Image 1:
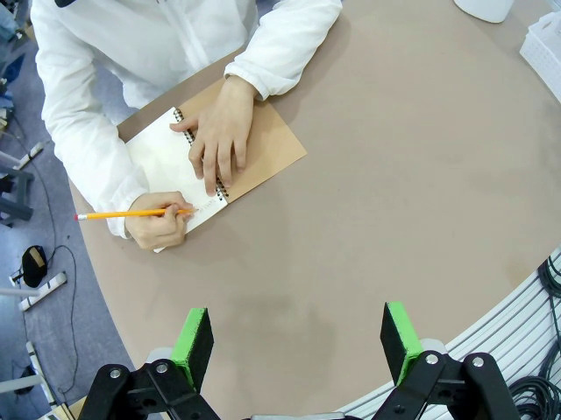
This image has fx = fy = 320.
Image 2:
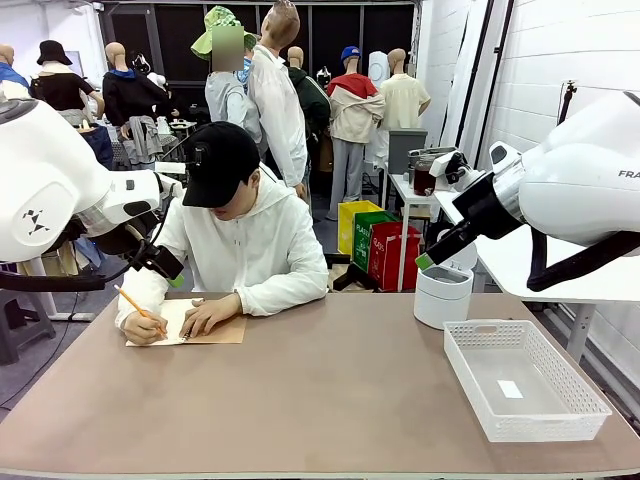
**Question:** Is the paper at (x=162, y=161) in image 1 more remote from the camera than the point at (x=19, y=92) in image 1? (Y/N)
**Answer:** N

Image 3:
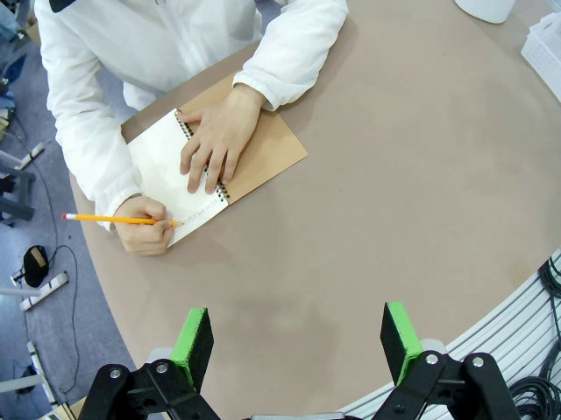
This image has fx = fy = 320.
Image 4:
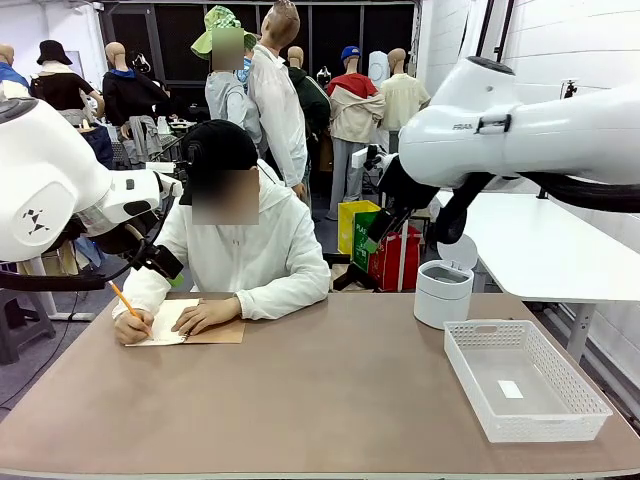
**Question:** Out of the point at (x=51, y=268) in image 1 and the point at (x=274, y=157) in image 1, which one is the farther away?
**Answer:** The point at (x=51, y=268) in image 1

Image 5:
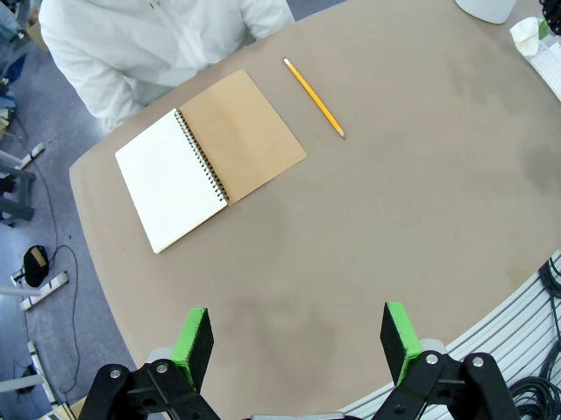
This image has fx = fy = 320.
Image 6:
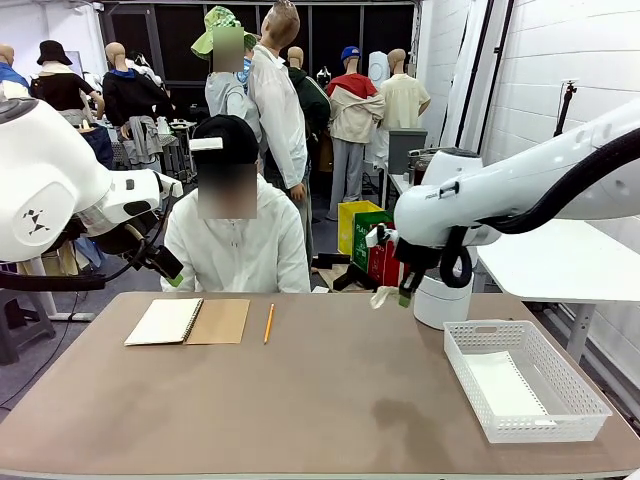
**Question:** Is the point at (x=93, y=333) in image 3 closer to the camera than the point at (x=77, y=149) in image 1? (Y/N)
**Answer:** N

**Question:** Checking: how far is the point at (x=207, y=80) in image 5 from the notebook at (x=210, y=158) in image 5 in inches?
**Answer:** 6.2in

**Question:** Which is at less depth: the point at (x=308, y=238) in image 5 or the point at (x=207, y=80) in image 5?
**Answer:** The point at (x=308, y=238) in image 5

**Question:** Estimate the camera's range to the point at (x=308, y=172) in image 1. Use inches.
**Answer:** 18.1in

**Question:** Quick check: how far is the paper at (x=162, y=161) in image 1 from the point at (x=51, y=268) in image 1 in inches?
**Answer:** 61.9in

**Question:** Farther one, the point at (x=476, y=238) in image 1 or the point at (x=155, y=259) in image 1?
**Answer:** The point at (x=155, y=259) in image 1

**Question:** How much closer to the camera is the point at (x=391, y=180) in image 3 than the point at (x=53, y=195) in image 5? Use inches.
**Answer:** 45.5in

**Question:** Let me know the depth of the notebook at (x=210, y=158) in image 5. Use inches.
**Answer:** 19.3in

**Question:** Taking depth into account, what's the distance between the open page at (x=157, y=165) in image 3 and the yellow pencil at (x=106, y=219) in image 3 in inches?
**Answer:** 5.4in

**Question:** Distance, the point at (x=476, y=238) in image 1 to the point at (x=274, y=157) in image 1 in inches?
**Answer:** 12.9in

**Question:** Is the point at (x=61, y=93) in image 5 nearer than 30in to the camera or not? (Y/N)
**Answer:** N

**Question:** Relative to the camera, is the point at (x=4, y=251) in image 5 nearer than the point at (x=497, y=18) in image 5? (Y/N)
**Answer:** N

